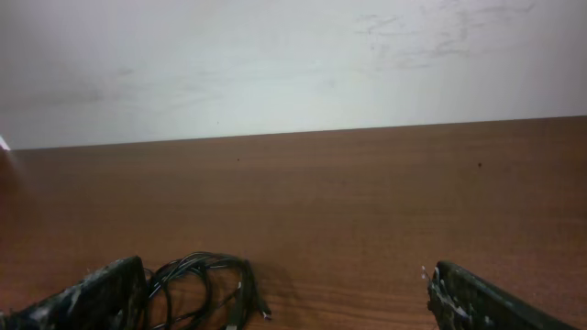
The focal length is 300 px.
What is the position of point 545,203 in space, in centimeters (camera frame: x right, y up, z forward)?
(29.7, -4.6, 34.4)

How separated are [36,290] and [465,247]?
1.604 feet

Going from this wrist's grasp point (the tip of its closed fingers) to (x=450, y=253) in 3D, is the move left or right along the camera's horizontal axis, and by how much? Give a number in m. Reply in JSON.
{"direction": "right", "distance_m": 0.164}

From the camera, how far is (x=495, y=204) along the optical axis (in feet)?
1.167

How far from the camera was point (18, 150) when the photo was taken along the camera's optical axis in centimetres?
85.1

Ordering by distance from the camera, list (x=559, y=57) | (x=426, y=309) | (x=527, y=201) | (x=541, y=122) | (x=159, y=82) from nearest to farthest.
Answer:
(x=426, y=309), (x=527, y=201), (x=559, y=57), (x=541, y=122), (x=159, y=82)

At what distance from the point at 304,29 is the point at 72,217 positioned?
51.0 cm

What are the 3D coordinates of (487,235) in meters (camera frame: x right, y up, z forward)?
(0.212, -0.076, 0.318)

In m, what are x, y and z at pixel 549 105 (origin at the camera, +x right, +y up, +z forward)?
(0.457, 0.104, 0.521)

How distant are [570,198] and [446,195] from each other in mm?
132

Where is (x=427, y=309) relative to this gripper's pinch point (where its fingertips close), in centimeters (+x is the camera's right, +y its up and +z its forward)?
(11.9, -9.1, 16.1)

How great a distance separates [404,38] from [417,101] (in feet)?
0.386

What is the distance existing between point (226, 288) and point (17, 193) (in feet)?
1.851

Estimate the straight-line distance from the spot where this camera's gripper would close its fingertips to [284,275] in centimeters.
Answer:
23.3

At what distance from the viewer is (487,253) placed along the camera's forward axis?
297 millimetres

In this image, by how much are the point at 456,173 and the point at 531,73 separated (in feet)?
0.832

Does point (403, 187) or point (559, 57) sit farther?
point (559, 57)

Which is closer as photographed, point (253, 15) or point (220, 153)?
point (253, 15)

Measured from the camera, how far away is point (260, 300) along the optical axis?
291 mm

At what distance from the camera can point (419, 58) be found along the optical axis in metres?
0.528

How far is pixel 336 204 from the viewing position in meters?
0.405

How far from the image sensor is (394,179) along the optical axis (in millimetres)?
436

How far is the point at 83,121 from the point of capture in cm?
76.1

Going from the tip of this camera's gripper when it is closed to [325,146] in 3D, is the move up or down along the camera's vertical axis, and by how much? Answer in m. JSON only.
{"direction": "up", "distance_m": 0.070}

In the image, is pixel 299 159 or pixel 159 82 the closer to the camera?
pixel 299 159

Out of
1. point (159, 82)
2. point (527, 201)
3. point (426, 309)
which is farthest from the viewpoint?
point (159, 82)

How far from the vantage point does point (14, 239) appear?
1.477 ft
